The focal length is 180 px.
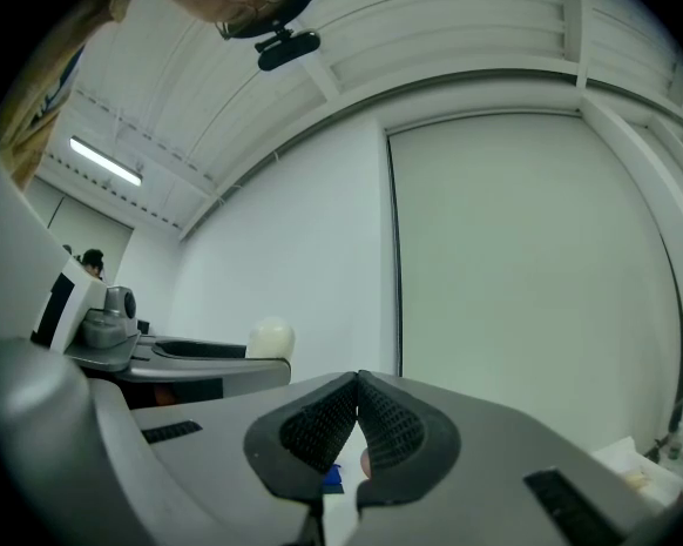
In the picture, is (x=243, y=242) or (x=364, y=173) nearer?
(x=364, y=173)

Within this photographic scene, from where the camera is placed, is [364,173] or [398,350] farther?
[364,173]

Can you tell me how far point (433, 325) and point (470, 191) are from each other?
634mm

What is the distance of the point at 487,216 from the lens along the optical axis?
0.587m

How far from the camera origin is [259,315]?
0.828m

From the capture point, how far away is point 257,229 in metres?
1.167

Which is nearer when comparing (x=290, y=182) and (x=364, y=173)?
(x=364, y=173)

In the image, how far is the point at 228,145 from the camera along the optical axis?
154.2 cm

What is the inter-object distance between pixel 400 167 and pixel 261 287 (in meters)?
1.036

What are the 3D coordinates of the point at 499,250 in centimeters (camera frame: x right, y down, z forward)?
(59.4, -9.2, 52.5)

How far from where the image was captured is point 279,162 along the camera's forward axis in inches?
58.34

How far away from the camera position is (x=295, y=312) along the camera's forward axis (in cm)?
70.7

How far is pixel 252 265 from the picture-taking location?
3.363 feet

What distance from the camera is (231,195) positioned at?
1.969 meters

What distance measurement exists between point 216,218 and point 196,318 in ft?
4.268

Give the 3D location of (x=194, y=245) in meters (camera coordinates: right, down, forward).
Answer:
(-2.237, -0.426, 2.288)

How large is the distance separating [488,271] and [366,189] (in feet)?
1.978
